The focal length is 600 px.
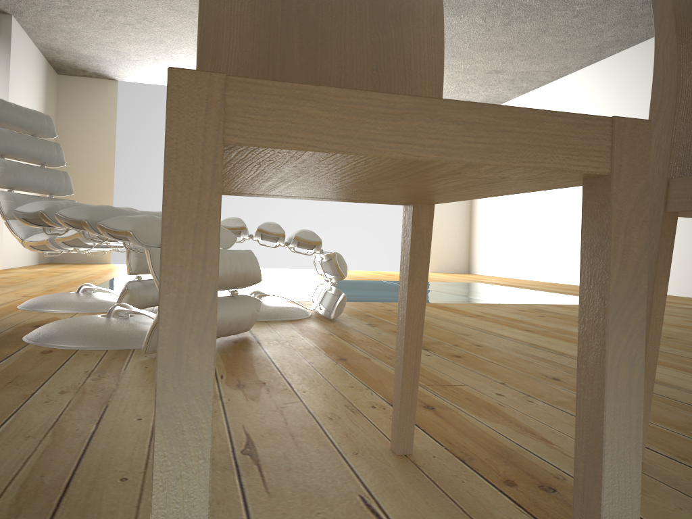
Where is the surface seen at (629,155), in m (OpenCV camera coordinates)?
(0.24, -0.07, 0.51)

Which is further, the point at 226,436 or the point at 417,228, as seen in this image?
the point at 226,436

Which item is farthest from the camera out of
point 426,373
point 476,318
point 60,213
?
point 476,318

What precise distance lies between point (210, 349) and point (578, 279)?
6843 millimetres

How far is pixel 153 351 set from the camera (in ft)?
5.32

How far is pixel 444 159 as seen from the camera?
469mm

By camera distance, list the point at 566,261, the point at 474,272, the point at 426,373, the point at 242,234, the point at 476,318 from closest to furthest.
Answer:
the point at 426,373 < the point at 242,234 < the point at 476,318 < the point at 566,261 < the point at 474,272

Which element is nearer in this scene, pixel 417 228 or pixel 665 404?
pixel 417 228

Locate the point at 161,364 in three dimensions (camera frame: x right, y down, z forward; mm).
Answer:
(-127, 84, 411)

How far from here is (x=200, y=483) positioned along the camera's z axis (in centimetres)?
42

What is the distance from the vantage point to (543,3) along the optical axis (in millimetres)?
5055

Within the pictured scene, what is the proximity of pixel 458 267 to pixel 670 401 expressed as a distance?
26.2 feet

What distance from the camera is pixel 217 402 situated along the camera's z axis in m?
1.20

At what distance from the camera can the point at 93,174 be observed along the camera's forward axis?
790cm

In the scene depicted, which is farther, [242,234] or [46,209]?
[242,234]

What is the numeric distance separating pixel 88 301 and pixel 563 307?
106 inches

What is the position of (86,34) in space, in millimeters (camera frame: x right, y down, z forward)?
(-2708, -2154, 6242)

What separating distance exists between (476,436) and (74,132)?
7.98 meters

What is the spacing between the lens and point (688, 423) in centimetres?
117

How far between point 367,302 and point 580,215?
13.3 ft

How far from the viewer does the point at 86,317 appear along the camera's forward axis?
1.96 meters

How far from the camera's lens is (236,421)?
1.08 metres

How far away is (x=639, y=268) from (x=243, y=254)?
5.24 ft
